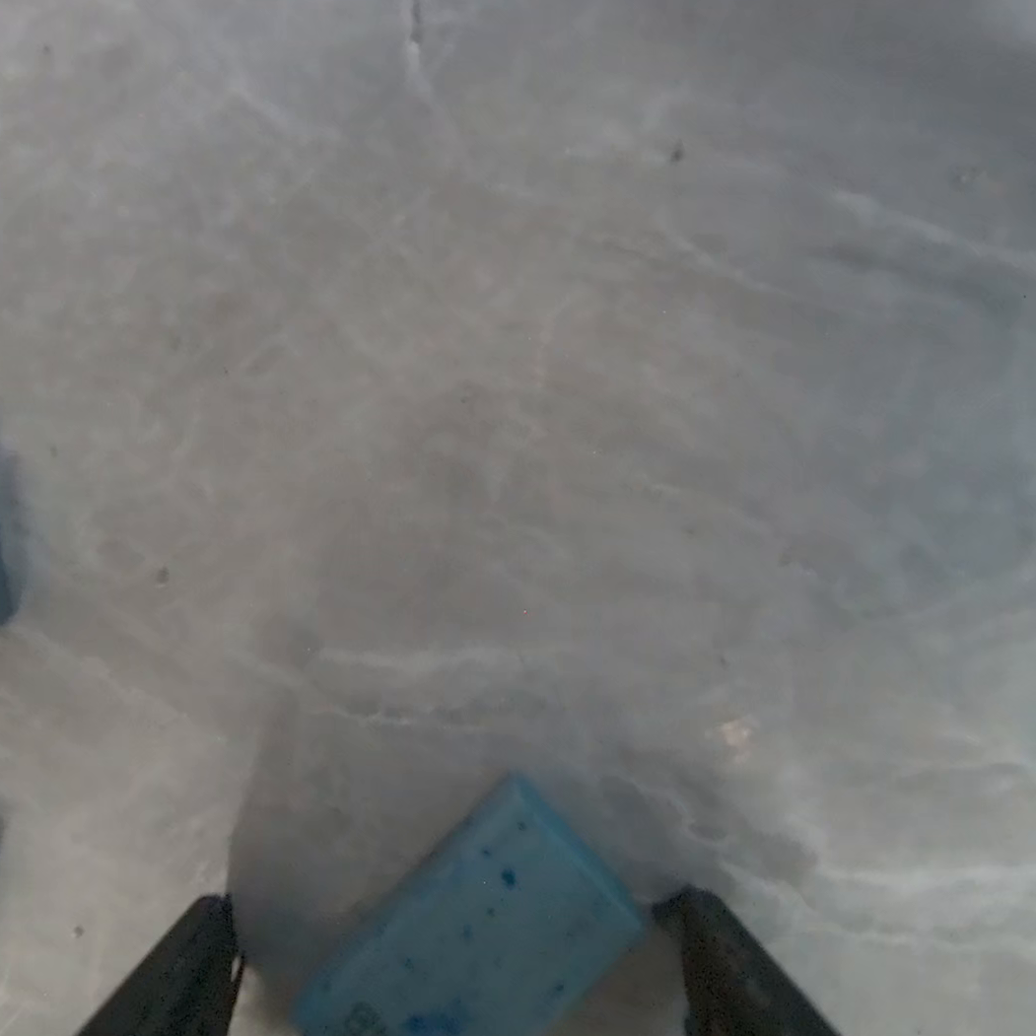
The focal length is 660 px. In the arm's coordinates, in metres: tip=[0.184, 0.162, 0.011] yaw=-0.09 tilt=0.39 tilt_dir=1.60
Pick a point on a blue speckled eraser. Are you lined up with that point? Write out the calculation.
Blue speckled eraser: at (471, 959)
Where the gripper would land: (459, 933)
Offset right in the image ≈ 0.001 m
Offset up in the image ≈ 0.000 m
Image right, in the arm's axes = (cos(yaw), sin(yaw)) = (cos(-0.09), sin(-0.09)) = (0.996, -0.090)
Image up, in the arm's axes = (-sin(yaw), cos(yaw)) = (0.090, 0.996)
Move = offset right × image right + offset up × image up = 0.001 × (0.996, -0.090) + 0.000 × (0.090, 0.996) = (0.001, 0.000) m
Goal = tip + move = (0.184, 0.162) + (0.001, 0.000) = (0.185, 0.162) m
Distance to move = √(0.001² + 0.000²) = 0.001 m
Lined up (within 0.02 m)? 0.001 < 0.02, so yes
